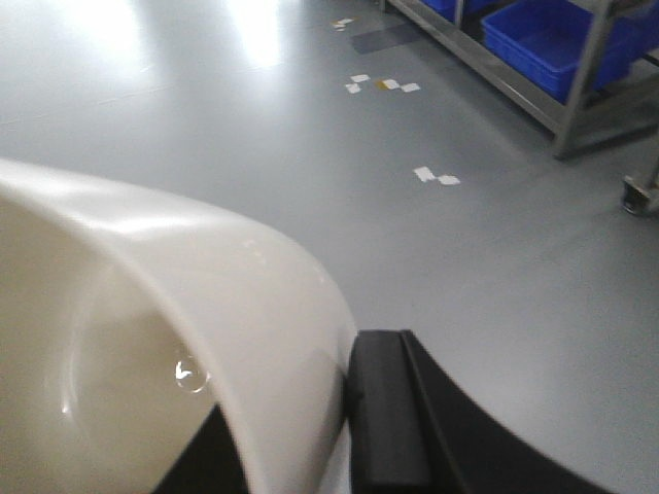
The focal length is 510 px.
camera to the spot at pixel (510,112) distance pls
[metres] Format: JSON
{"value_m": 1.74}

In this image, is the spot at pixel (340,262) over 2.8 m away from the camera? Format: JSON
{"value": false}

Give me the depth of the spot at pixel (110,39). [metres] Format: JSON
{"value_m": 2.40}

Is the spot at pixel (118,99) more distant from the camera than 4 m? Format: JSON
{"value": false}

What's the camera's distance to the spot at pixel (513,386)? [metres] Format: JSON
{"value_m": 1.14}

